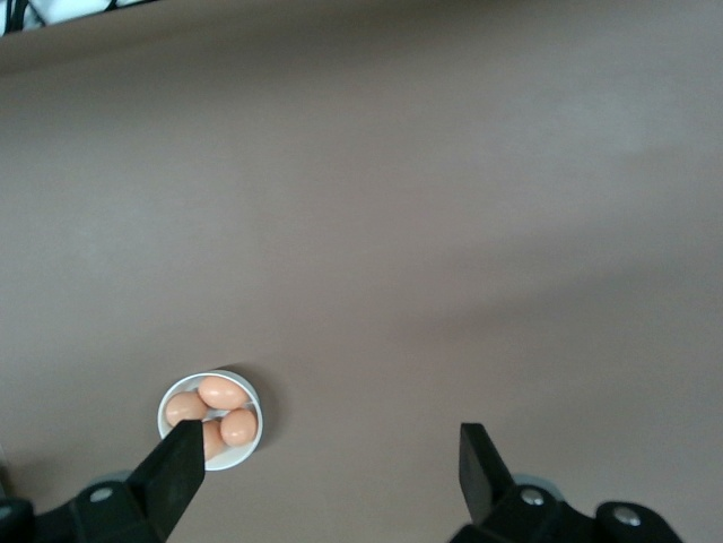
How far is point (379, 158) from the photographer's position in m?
0.52

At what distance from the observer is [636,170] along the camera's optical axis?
53.6cm

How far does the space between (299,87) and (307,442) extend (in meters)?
0.44

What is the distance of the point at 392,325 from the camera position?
1.798 ft

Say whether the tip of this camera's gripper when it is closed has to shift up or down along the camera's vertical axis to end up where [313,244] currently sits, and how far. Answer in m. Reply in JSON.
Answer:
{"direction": "up", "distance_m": 0.094}

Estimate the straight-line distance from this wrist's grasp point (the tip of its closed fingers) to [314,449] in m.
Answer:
0.44

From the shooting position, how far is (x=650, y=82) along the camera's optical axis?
525mm

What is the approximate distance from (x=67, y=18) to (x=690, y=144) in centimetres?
75.5

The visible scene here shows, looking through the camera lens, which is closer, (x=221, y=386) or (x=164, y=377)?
(x=221, y=386)

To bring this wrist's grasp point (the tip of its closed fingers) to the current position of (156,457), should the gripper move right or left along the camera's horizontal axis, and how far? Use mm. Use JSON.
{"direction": "left", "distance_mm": 48}

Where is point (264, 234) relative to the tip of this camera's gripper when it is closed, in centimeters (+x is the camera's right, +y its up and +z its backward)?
(-11.0, 10.6, -36.6)

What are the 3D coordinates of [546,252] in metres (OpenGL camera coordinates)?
(0.227, 0.025, -0.544)

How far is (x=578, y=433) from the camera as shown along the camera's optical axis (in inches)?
22.52

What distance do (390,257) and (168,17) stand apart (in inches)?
14.88

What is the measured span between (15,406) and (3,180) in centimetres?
27.9

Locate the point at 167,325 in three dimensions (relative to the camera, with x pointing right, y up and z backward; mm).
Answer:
(-243, -64, -538)

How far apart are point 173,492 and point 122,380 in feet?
1.61

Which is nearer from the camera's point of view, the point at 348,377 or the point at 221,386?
the point at 221,386

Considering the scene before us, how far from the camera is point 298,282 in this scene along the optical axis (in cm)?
53.8

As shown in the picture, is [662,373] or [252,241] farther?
[662,373]

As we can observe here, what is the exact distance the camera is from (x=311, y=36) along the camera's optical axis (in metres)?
0.51

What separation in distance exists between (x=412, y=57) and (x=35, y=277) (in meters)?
0.53

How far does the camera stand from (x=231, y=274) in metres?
0.53

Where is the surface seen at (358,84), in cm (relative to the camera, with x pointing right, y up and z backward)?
(-0.7, 22.3, -51.4)

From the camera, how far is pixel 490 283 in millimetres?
546
